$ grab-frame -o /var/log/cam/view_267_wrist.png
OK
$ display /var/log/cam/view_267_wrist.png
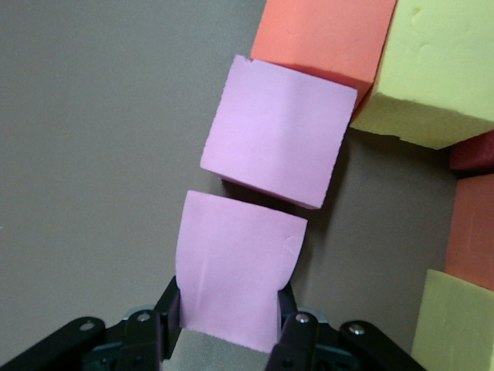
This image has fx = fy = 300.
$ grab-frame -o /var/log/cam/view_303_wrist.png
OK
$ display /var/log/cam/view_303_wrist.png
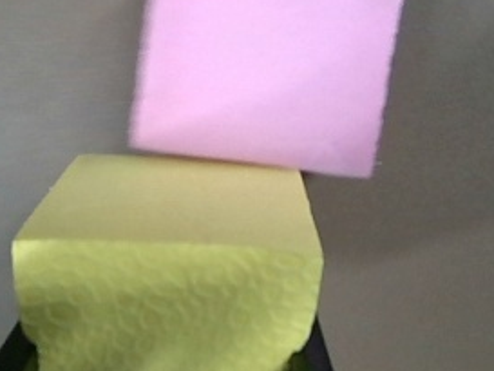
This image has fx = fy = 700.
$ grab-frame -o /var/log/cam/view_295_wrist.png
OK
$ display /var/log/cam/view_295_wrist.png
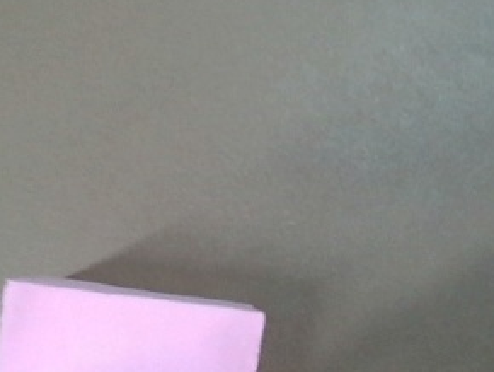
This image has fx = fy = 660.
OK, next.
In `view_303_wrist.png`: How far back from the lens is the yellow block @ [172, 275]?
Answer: About 13.2 cm.
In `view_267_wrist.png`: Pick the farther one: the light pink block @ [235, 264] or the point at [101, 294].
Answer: The more distant is the point at [101, 294].
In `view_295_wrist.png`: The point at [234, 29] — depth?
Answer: It's about 22.6 cm away.
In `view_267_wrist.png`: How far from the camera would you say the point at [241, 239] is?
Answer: 14.1 cm from the camera.
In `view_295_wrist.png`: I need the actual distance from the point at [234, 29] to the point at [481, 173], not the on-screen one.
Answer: About 9.4 cm apart.
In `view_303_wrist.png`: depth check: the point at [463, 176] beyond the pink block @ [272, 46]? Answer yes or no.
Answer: yes
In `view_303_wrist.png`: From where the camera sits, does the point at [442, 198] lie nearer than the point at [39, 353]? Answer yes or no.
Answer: no
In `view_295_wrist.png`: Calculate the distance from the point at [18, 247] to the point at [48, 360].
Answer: Somewhere around 7.1 cm.
